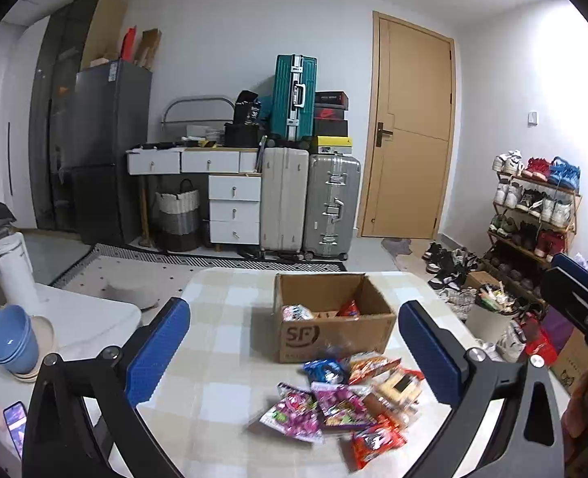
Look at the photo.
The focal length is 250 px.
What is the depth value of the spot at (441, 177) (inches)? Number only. 89
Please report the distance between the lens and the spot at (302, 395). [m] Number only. 0.33
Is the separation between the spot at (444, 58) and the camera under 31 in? No.
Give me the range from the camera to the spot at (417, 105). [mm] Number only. 1969
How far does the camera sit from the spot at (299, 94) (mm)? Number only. 1448
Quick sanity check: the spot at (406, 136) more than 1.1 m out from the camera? Yes.
